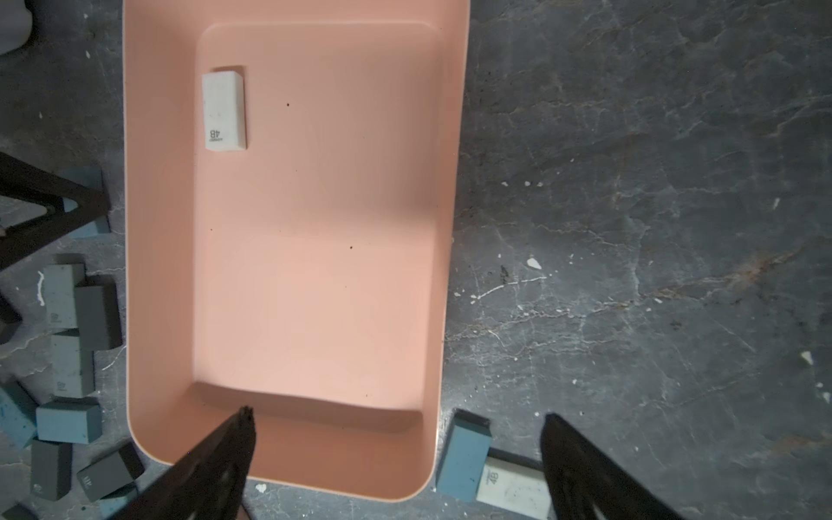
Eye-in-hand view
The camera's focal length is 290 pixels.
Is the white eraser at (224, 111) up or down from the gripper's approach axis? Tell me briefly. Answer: Move the gripper up.
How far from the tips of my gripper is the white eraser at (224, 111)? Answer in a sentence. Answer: The gap between the jaw tips and the white eraser at (224, 111) is about 8.1 inches.
